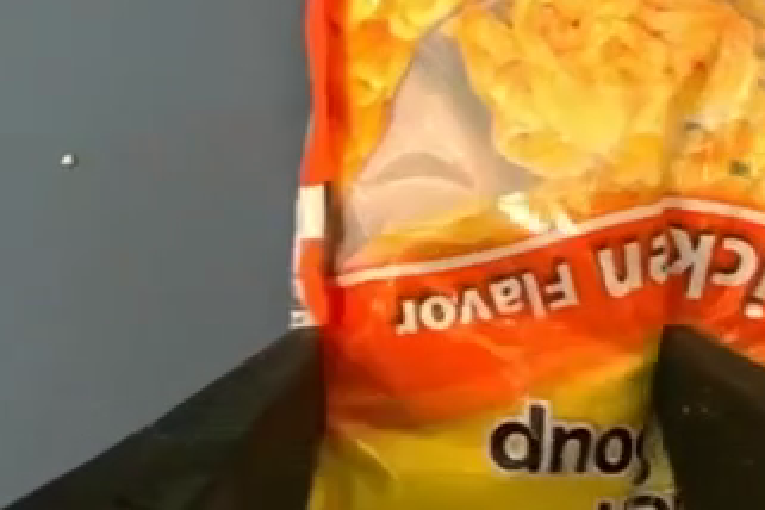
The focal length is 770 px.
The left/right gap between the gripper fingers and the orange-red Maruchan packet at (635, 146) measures 0.017 m to the right.
